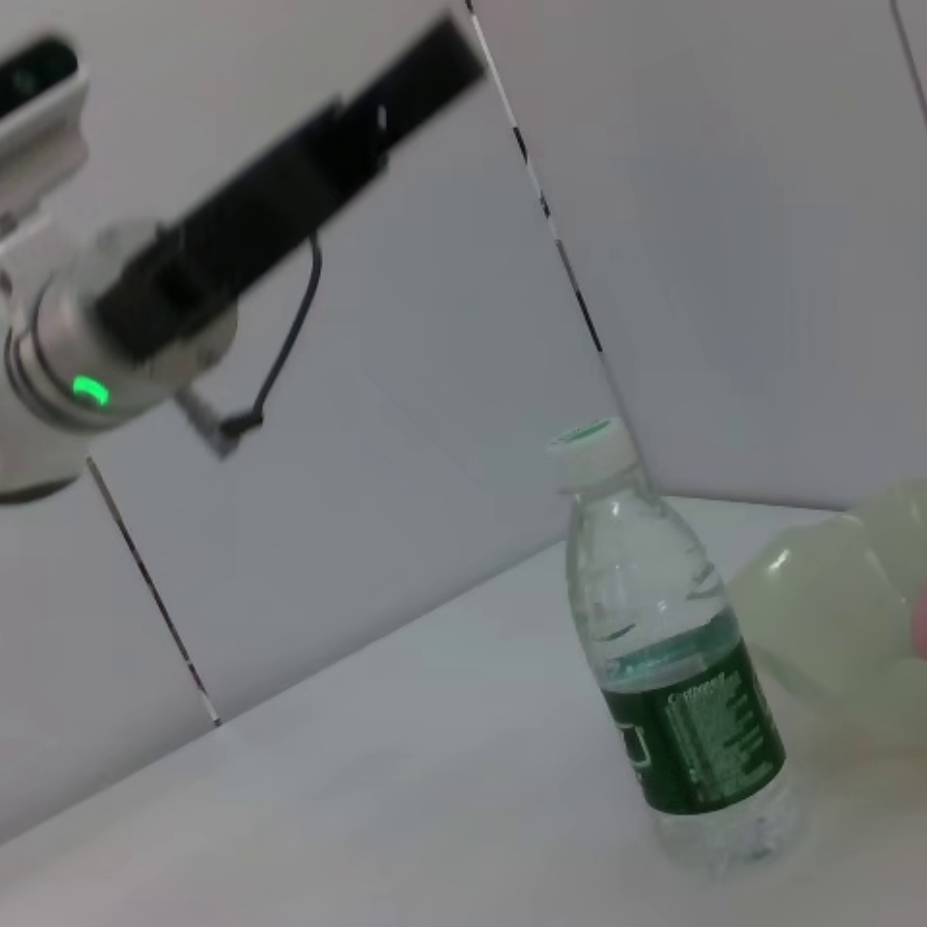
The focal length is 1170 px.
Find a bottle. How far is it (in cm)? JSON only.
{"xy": [647, 597], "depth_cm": 43.2}
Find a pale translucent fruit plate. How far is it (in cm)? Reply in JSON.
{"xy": [823, 599], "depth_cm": 59.1}
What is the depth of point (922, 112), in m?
0.591
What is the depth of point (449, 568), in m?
0.939
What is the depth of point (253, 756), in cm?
77.3
